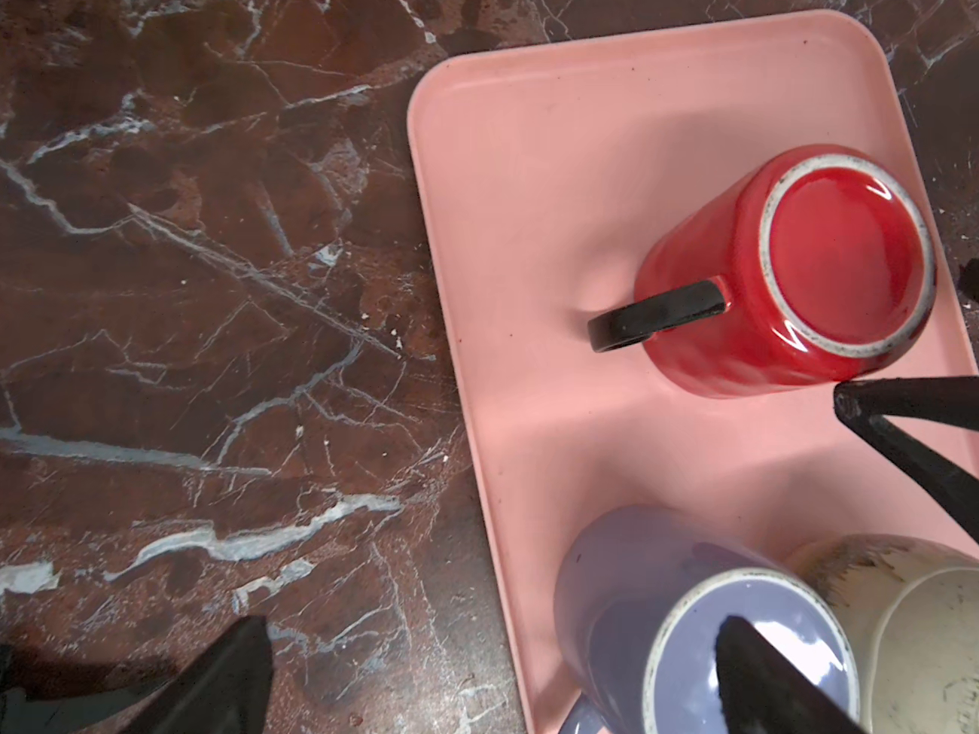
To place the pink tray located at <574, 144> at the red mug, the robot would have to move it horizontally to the right in the image.
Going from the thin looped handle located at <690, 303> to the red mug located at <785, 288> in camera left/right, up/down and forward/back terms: 30 millimeters right, 4 millimeters up and 10 millimeters back.
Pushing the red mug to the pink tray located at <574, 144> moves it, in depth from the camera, farther
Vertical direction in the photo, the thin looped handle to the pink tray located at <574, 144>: up.
